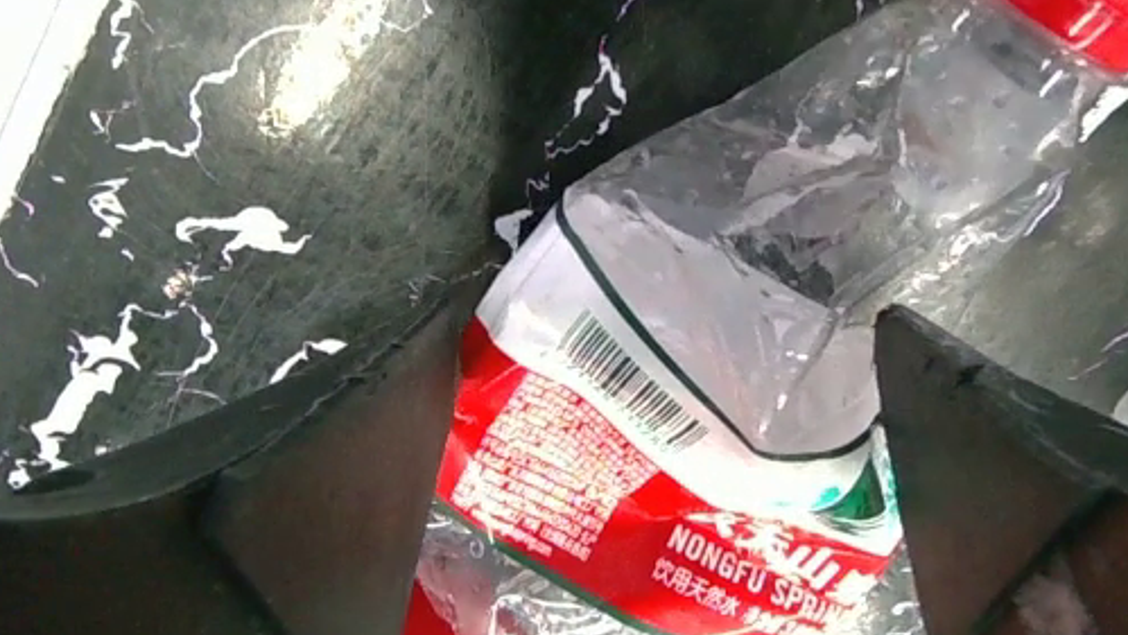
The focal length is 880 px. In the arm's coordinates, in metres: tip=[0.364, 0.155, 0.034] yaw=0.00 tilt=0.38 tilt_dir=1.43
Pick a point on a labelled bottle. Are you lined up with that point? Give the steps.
Labelled bottle: pixel (663, 486)
Going straight down, the gripper lands at: (663, 321)
Offset right in the image ≈ 0.000 m
Offset up in the image ≈ -0.014 m
Image right, in the arm's axes = (cos(yaw), sin(yaw)) = (cos(0.00), sin(0.00)) = (1.000, 0.000)
Image up, in the arm's axes = (-sin(yaw), cos(yaw)) = (0.000, 1.000)
Move = offset right * image right + offset up * image up = 0.000 * (1.000, 0.000) + (-0.014) * (0.000, 1.000) = (0.000, -0.014) m
New position = tip + move = (0.364, 0.155) + (0.000, -0.014) = (0.364, 0.141) m
Distance to move = sqrt(0.000^2 + (-0.014)^2) = 0.014 m
Lined up (within 0.02 m)? 0.014 < 0.02, so yes
